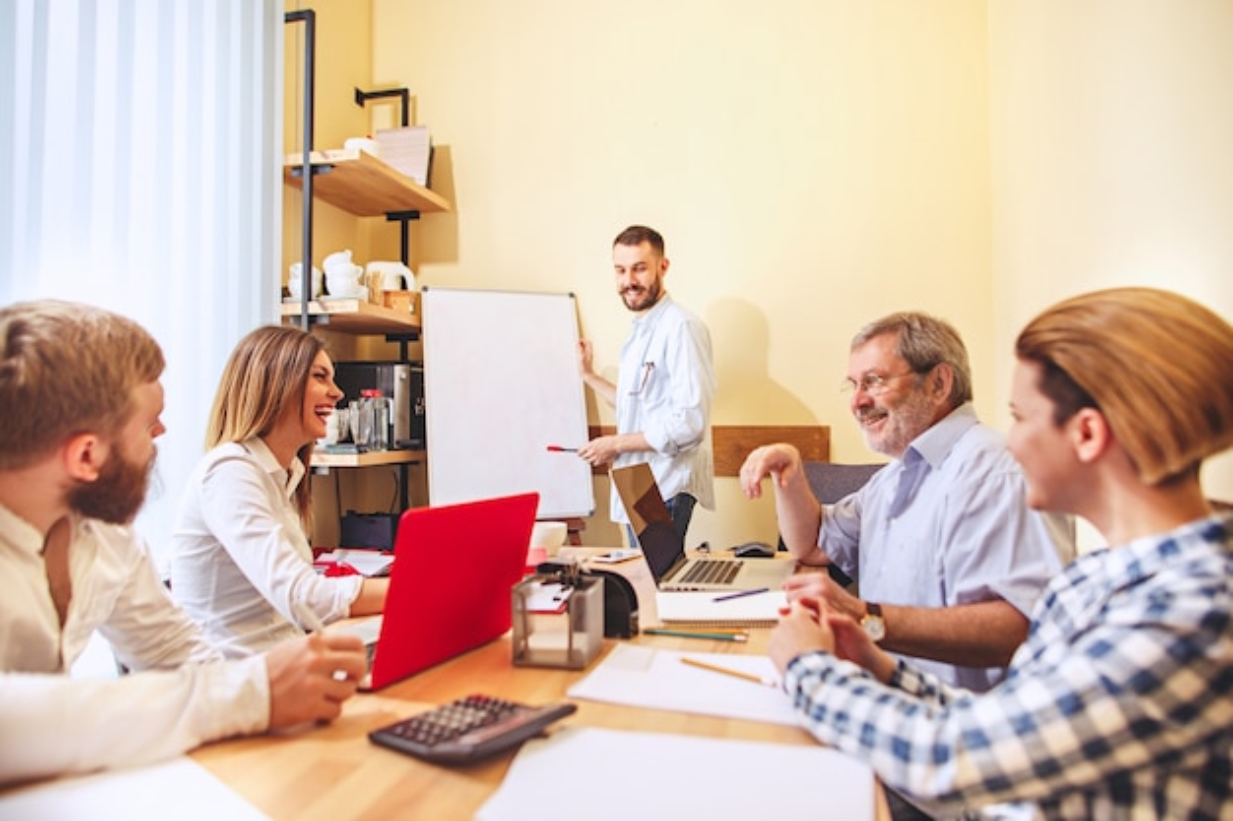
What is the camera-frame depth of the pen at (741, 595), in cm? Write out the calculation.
Opposite edges: (713, 600), (769, 588)
Actual size across the view ≈ 10.7 cm
Apparent size = √((769 − 713)² + (600 − 588)²) = 57 px
Focal length ≈ 820 px
Depth = focal length × actual size ÷ apparent size = 820 × 10.7 ÷ 57 = 153.9 cm
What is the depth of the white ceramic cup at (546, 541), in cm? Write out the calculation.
Opposite edges: (531, 538), (567, 538)
Actual size across the view ≈ 7.9 cm
Apparent size = 567 − 531 = 36 px
Depth = focal length × actual size ÷ apparent size = 820 × 7.9 ÷ 36 = 179.9 cm
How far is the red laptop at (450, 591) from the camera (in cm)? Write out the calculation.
Opposite edges: (536, 493), (363, 688)
Actual size across the view ≈ 36.8 cm
Apparent size = √((536 − 363)² + (688 − 493)²) = 261 px
Depth = focal length × actual size ÷ apparent size = 820 × 36.8 ÷ 261 = 115.6 cm
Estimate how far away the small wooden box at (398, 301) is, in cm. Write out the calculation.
Opposite edges: (382, 298), (420, 304)
Actual size across the view ≈ 15.5 cm
Apparent size = √((420 − 382)² + (304 − 298)²) = 38 px
Depth = focal length × actual size ÷ apparent size = 820 × 15.5 ÷ 38 = 334.5 cm
